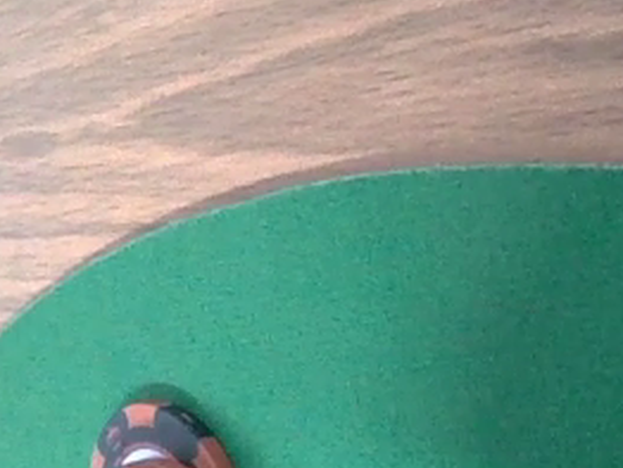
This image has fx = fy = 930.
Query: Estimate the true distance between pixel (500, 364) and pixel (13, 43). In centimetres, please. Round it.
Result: 12 centimetres
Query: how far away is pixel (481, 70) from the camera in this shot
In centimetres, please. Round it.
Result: 11 centimetres
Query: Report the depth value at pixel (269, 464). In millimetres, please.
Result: 133 millimetres
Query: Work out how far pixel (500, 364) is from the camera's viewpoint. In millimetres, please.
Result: 103 millimetres
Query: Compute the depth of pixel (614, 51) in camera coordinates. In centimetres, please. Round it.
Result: 9 centimetres
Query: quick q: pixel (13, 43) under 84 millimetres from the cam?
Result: no
